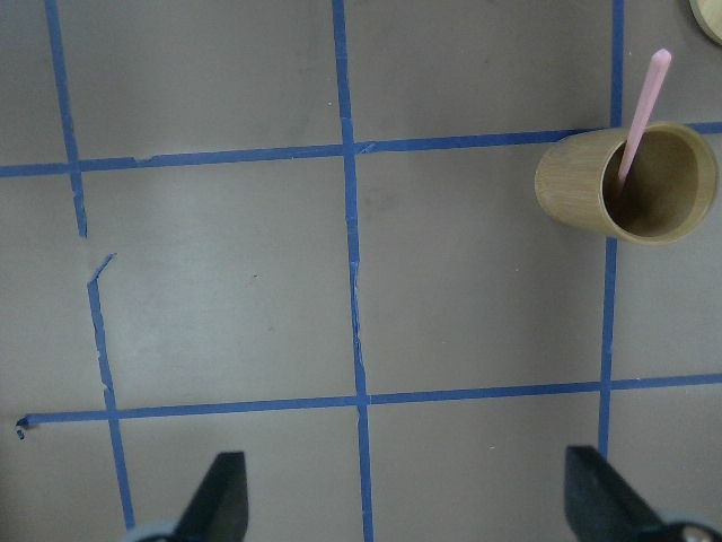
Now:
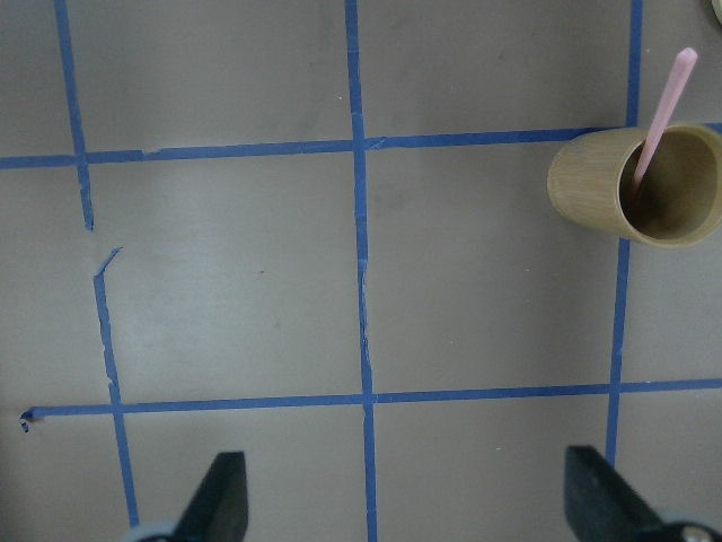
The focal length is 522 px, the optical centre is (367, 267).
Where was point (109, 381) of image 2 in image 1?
[105, 386]
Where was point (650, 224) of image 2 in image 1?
[634, 222]
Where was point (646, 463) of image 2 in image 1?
[639, 460]
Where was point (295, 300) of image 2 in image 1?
[288, 304]
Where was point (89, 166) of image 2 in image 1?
[82, 174]
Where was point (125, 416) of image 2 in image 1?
[121, 421]
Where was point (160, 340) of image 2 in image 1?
[155, 345]
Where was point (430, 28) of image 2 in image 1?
[416, 34]
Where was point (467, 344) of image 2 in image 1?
[459, 345]
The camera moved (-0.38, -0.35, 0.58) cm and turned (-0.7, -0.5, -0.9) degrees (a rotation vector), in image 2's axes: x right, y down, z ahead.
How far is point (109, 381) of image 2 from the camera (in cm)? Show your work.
In image 1: (105, 386)
Lens distortion: small
Corrected for the turn = (105, 386) rotated by (0.7, 0.5, 0.9) degrees = (110, 375)
Parallax in y = 375 - 381 = -6 px, too small to triangulate
Depth ≈ 50.5 cm
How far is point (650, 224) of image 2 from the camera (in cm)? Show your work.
In image 1: (634, 222)
Lens distortion: small
Corrected for the turn = (634, 222) rotated by (0.7, 0.5, 0.9) degrees = (641, 220)
Parallax in x = 641 - 650 = -9 px, too small to triangulate
Depth ≈ 41.7 cm
